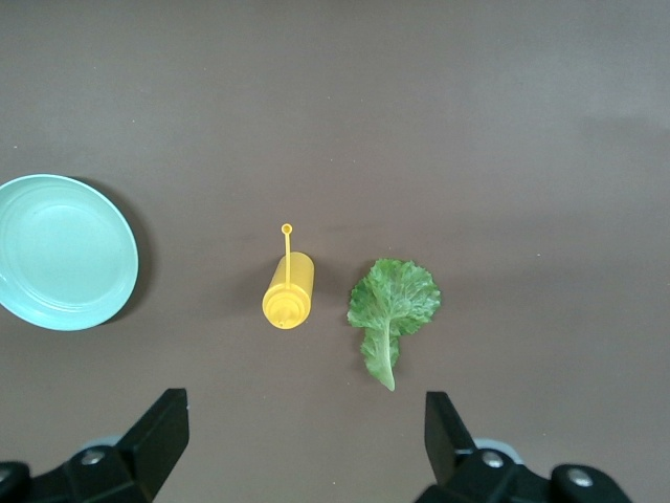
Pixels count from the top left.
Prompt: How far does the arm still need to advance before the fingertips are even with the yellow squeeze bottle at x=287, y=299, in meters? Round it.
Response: 0.22 meters

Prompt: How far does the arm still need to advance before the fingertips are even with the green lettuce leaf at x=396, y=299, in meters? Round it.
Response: 0.36 meters

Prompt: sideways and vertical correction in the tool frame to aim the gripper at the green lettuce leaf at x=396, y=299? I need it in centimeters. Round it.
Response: 9 centimeters right, 4 centimeters down

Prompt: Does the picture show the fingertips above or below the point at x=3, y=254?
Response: below

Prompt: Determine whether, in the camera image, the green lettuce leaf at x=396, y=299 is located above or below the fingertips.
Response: above

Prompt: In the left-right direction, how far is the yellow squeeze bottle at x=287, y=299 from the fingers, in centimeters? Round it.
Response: 4 centimeters left

